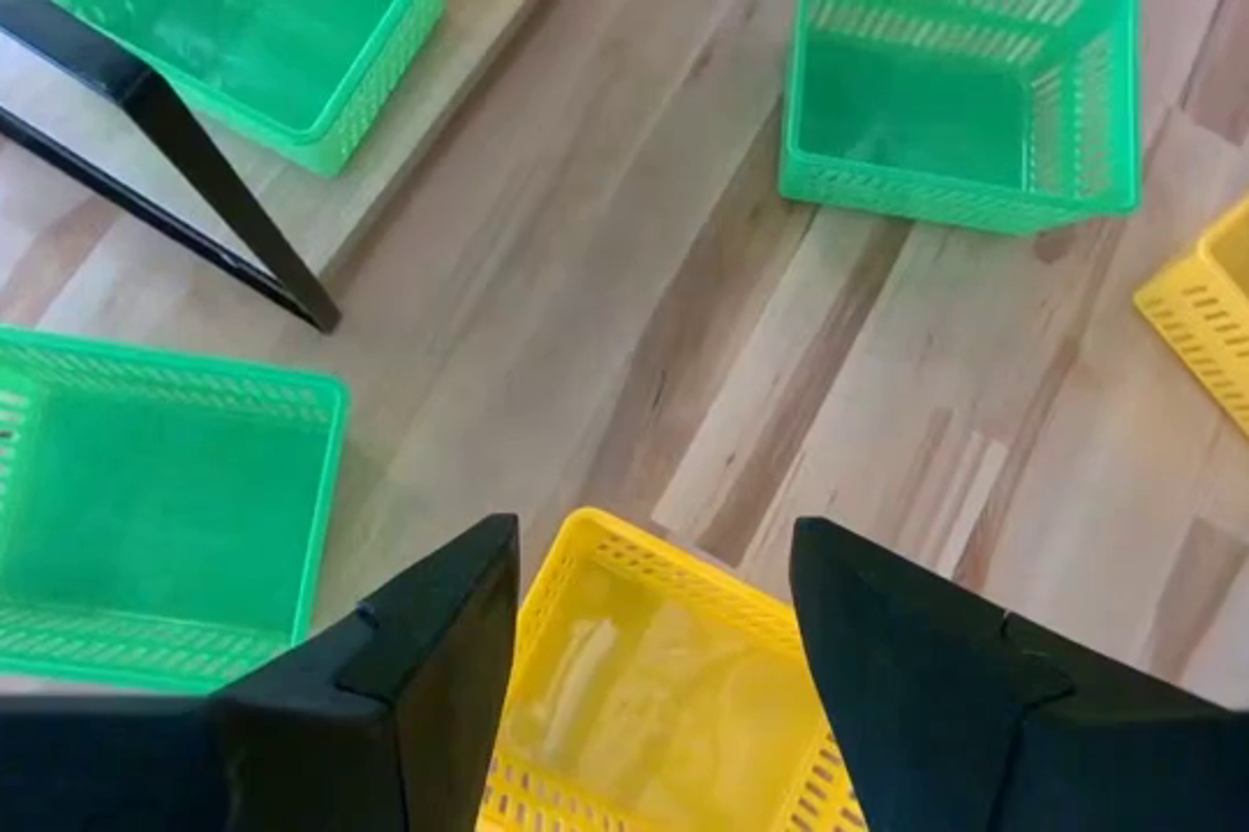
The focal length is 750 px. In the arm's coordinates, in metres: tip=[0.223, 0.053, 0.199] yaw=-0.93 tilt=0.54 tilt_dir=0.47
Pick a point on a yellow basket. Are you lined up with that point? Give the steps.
Yellow basket: at (1236, 303)
Where the gripper would land: (582, 558)
Gap right in the picture ≈ 0.272 m
Gap up in the picture ≈ 0.103 m
Picture right, in the arm's axes = (cos(yaw), sin(yaw)) = (cos(-0.93), sin(-0.93)) = (0.598, -0.802)
Picture up, in the arm's axes = (-sin(yaw), cos(yaw)) = (0.802, 0.598)
Move = gap right × picture right + gap up × picture up = 0.272 × (0.598, -0.802) + 0.103 × (0.802, 0.598) = (0.245, -0.157) m
Goal = tip + move = (0.223, 0.053) + (0.245, -0.157) = (0.468, -0.104) m
Length of the move = √(0.245² + (-0.157)²) = 0.291 m
Lined up (within 0.02 m)? 0.291 ≥ 0.02, so no
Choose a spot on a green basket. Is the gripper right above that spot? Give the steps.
Green basket: at (95, 488)
Where the gripper would land: (582, 558)
Gap right in the picture ≈ -0.199 m
Gap up in the picture ≈ 0.029 m
Picture right, in the arm's axes = (cos(yaw), sin(yaw)) = (cos(-0.93), sin(-0.93)) = (0.598, -0.802)
Picture up, in the arm's axes = (-sin(yaw), cos(yaw)) = (0.802, 0.598)
Move = gap right × picture right + gap up × picture up = -0.199 × (0.598, -0.802) + 0.029 × (0.802, 0.598) = (-0.096, 0.177) m
Goal = tip + move = (0.223, 0.053) + (-0.096, 0.177) = (0.127, 0.230) m
Length of the move = √((-0.096)² + 0.177²) = 0.201 m
Lined up (within 0.02 m)? 0.201 ≥ 0.02, so no
